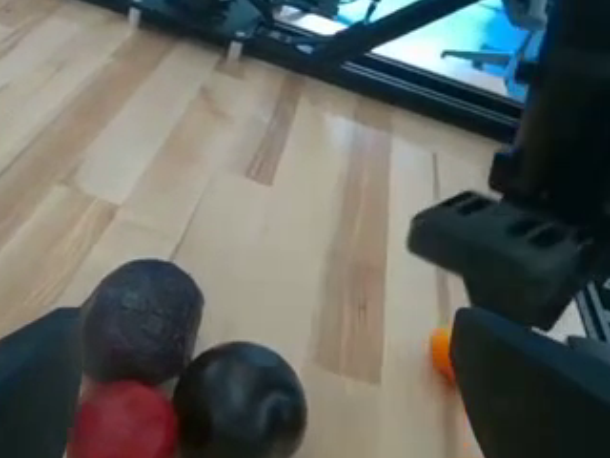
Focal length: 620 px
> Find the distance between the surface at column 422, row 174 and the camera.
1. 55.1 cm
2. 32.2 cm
1.
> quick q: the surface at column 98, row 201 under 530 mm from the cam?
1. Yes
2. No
1.
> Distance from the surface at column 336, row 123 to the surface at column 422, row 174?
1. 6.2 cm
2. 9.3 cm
2.
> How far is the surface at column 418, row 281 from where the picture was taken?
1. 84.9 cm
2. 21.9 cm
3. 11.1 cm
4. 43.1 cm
4.
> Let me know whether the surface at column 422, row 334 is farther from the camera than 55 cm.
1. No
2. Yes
1.
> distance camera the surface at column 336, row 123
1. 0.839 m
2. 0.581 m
2.
